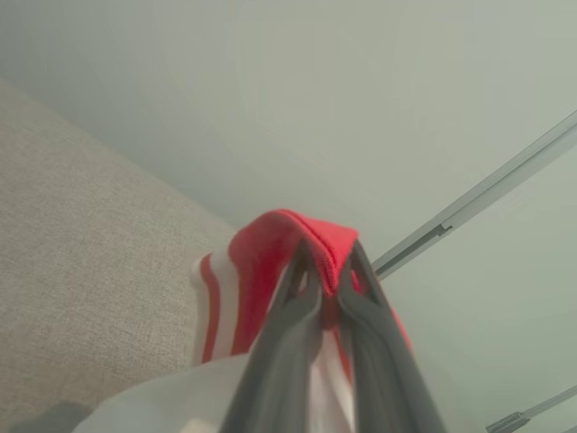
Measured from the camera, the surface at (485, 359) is 105 cm away.
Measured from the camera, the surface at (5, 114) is 28 cm away.
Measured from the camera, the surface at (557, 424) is 117 cm away.
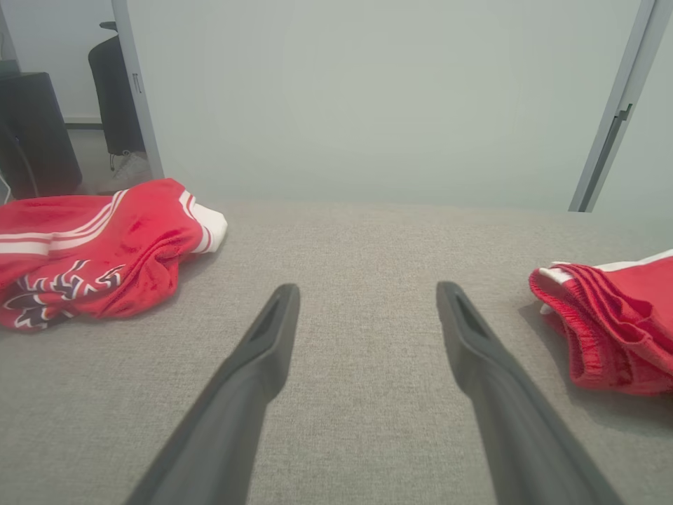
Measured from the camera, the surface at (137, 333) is 26 cm away.
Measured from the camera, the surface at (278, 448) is 19 cm away.
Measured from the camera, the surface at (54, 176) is 137 cm away.
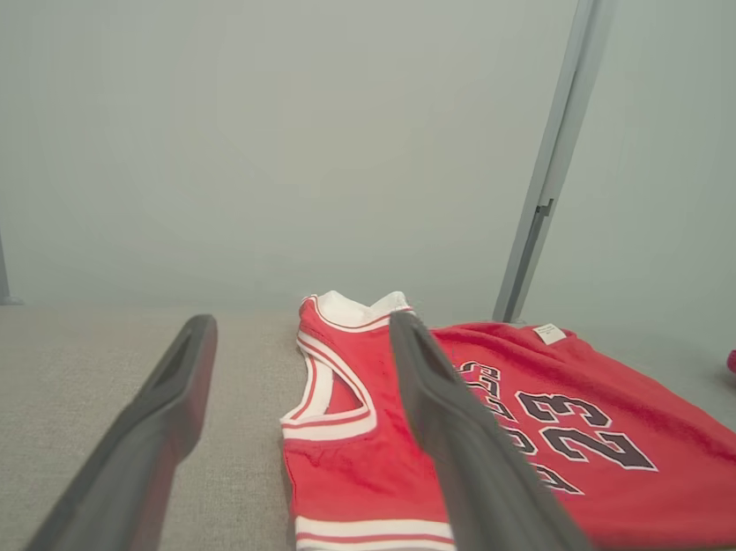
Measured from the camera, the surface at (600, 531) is 26 cm away.
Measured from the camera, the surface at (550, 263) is 94 cm away.
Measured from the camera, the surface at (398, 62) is 74 cm away.
